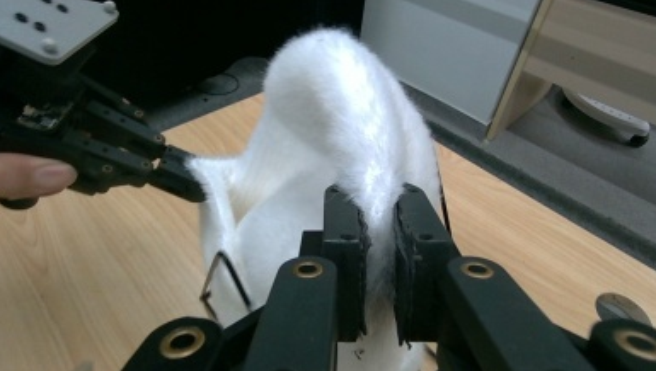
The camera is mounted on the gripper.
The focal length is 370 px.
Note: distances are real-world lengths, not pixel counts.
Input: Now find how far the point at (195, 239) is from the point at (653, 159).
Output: About 71.3 inches.
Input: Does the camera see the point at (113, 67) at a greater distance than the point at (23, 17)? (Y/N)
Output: Y.
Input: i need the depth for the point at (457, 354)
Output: It's about 2.7 inches away.
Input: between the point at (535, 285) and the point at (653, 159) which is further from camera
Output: The point at (653, 159) is the farther one.
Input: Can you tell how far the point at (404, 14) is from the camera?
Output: Around 59.5 inches.
